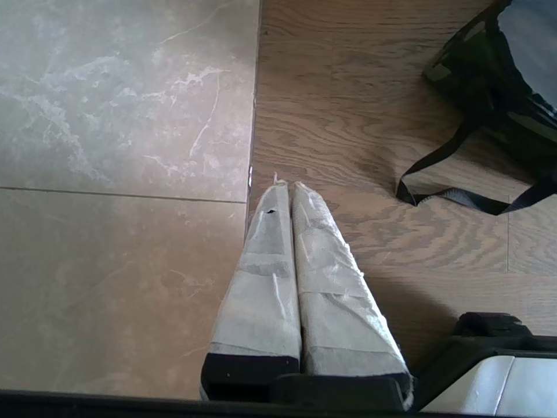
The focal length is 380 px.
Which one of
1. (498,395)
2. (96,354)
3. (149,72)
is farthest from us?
(149,72)

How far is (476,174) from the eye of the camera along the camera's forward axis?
658mm

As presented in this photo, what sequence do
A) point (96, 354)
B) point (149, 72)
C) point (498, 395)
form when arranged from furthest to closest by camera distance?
1. point (149, 72)
2. point (96, 354)
3. point (498, 395)

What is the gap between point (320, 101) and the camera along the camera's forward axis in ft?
2.172

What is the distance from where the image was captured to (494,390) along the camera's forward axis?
0.377 meters

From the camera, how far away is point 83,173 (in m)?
0.628

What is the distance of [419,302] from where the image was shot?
2.080ft

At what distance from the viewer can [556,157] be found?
547 mm

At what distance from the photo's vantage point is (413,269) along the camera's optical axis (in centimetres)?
63.9

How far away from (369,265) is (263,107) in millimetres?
327

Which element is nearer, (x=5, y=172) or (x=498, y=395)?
(x=498, y=395)

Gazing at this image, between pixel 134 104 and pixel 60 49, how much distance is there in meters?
0.174

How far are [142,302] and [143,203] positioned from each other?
0.549 ft

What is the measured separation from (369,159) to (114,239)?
18.05 inches

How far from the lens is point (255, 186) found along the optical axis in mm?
642

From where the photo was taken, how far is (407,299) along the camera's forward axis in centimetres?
63.4

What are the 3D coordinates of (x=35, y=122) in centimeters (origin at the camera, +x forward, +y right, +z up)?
(63.3, -43.2, 15.4)

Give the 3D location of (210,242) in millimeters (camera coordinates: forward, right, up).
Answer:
(626, -117, -57)

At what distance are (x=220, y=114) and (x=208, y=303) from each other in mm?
327

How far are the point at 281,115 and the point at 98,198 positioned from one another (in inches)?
13.74

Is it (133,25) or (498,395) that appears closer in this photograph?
(498,395)

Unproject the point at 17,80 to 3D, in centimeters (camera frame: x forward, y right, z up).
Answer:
(64.0, -47.0, 23.2)

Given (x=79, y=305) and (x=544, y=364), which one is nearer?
(x=544, y=364)
